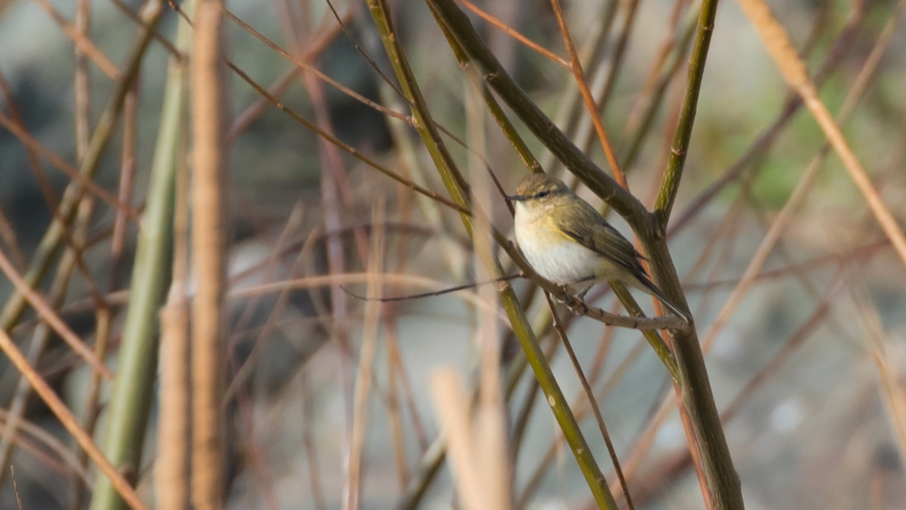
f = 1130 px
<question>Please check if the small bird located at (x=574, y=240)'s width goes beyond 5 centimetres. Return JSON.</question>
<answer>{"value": false}</answer>
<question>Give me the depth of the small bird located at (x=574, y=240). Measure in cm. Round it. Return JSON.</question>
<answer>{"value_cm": 52}</answer>
